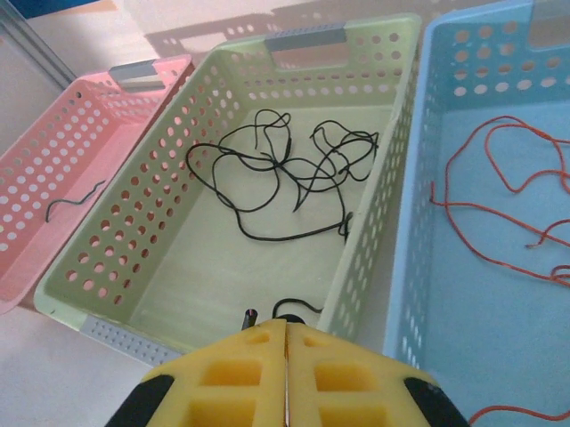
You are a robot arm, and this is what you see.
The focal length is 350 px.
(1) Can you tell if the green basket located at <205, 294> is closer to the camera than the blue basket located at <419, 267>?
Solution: no
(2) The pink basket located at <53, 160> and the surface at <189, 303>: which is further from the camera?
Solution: The more distant is the pink basket located at <53, 160>.
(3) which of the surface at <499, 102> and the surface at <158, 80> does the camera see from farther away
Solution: The surface at <158, 80>, by depth.
